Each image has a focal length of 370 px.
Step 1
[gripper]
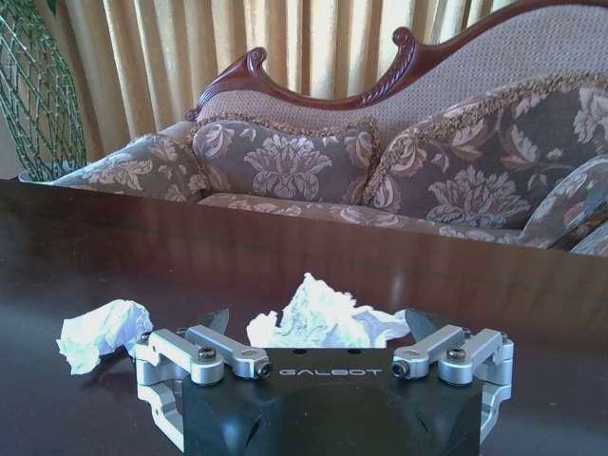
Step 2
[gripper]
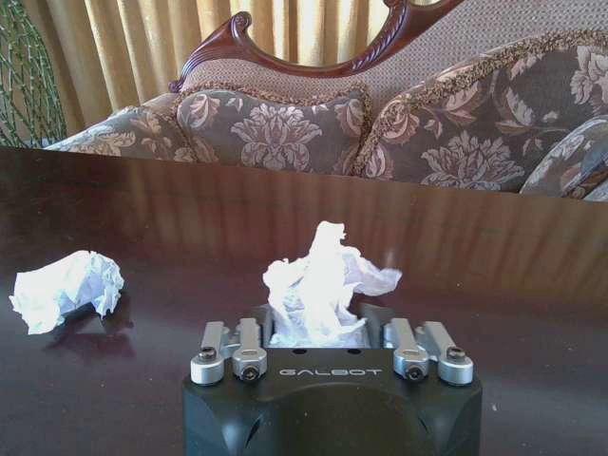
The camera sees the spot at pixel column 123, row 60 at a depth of 2.139 m.
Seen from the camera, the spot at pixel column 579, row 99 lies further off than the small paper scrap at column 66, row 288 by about 0.838 m.
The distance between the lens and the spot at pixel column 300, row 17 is 1.834 m.
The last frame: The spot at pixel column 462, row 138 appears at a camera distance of 1.152 m.
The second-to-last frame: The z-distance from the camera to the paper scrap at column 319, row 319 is 0.247 m.
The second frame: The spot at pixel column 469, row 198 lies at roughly 0.339 m from the camera.
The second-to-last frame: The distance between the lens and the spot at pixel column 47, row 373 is 0.236 m.
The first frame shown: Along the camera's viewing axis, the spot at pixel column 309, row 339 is 0.239 m out.
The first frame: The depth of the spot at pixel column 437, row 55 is 1.354 m.
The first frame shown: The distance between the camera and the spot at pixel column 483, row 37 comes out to 1.274 m.
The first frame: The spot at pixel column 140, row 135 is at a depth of 2.358 m.
